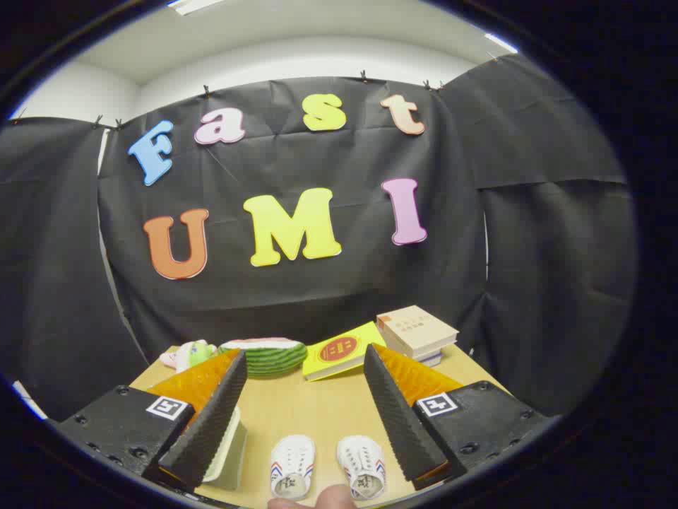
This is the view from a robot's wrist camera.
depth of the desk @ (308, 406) The depth is 0.470 m.
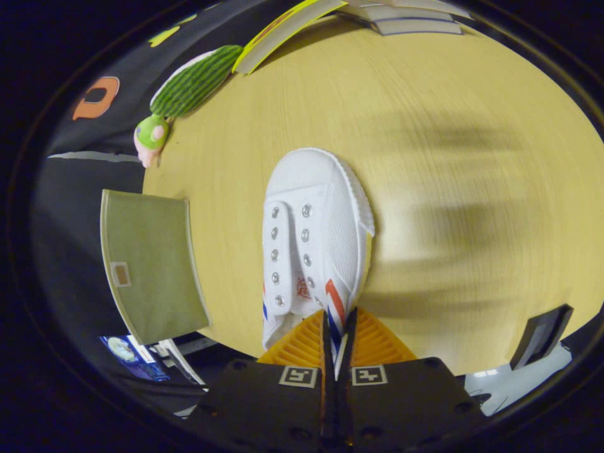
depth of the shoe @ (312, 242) The depth is 0.135 m.
